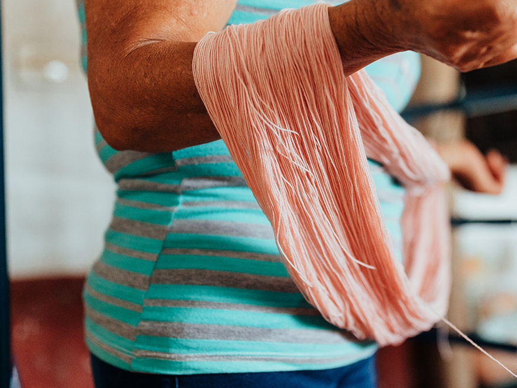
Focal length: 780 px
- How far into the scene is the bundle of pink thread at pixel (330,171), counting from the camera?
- 57.7 cm
